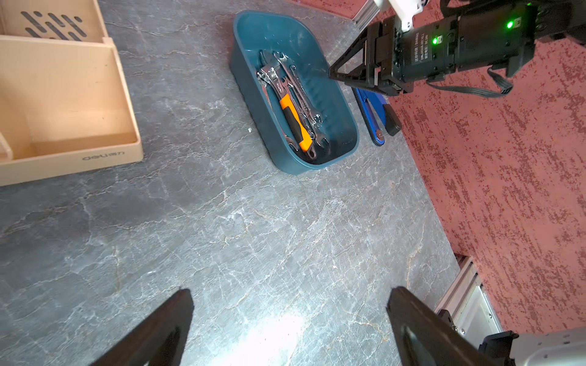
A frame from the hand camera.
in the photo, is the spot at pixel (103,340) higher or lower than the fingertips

Lower.

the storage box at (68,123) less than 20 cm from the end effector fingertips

No.

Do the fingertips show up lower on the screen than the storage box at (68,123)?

Yes.

